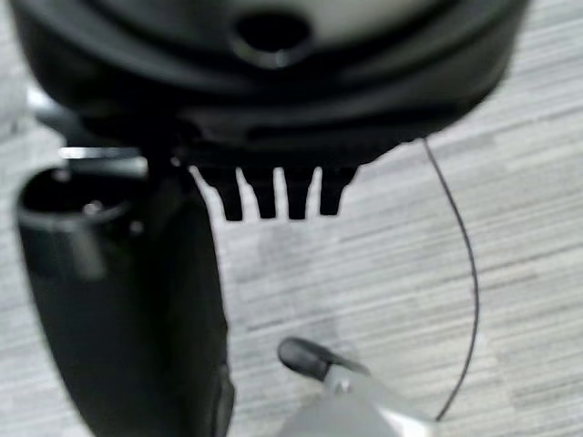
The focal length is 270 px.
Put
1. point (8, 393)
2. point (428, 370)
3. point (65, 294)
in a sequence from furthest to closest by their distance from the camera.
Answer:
point (8, 393) > point (428, 370) > point (65, 294)

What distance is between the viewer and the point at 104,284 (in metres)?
0.07

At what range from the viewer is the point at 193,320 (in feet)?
0.31

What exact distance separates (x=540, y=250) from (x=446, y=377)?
33.7cm

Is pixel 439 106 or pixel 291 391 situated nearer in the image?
pixel 439 106

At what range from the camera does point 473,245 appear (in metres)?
0.61

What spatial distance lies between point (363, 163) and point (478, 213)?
0.66 meters

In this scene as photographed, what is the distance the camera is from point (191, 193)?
92 millimetres

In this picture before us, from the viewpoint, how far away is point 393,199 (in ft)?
2.09

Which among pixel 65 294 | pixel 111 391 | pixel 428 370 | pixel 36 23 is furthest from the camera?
pixel 428 370

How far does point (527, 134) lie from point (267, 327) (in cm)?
74.7

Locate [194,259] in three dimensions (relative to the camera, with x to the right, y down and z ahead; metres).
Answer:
(-0.033, 0.011, 0.094)

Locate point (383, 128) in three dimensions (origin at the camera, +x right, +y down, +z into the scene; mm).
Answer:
(22, -23, 64)

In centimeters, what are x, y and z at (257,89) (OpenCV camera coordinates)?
(-0.7, -2.8, 5.5)

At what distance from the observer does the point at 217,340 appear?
0.378ft

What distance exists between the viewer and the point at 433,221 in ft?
2.03

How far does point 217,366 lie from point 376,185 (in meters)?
0.60

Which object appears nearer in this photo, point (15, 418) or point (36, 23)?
point (36, 23)

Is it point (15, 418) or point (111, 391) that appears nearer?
point (111, 391)

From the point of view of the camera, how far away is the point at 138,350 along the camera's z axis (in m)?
0.08

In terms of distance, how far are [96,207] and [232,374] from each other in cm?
66.3

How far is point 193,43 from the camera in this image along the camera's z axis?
48mm

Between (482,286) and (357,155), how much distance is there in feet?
2.19
